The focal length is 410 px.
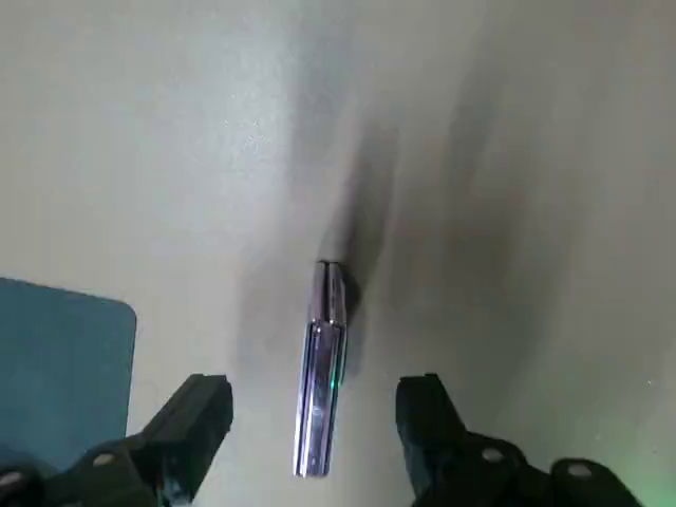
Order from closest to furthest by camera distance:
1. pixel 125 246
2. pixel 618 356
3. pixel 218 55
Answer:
pixel 218 55, pixel 125 246, pixel 618 356

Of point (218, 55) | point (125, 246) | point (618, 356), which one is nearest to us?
point (218, 55)

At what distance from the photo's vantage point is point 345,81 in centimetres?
21.1

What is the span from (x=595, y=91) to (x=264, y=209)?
188 millimetres

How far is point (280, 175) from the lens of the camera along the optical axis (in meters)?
0.223

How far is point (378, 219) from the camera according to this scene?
0.755 feet

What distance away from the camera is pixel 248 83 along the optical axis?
0.210 m

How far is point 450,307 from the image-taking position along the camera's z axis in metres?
0.246

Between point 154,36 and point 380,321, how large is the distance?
7.69 inches

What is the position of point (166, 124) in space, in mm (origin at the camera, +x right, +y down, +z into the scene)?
(-92, -71, 215)

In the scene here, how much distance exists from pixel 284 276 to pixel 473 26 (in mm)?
165

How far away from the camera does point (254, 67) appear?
0.682ft

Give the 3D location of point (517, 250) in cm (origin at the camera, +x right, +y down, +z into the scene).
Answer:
(10.2, -0.4, 23.7)

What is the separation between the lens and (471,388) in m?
0.261

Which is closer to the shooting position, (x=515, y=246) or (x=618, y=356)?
(x=515, y=246)

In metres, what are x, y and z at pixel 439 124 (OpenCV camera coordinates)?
(0.053, -0.071, 0.217)

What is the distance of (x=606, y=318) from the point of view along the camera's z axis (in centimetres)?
25.0

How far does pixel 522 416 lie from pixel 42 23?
353 millimetres

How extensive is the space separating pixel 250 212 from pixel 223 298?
5.4 centimetres

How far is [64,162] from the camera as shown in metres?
0.219

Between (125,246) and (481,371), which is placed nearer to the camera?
(125,246)

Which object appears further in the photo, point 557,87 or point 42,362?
point 42,362

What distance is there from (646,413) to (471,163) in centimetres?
20.9
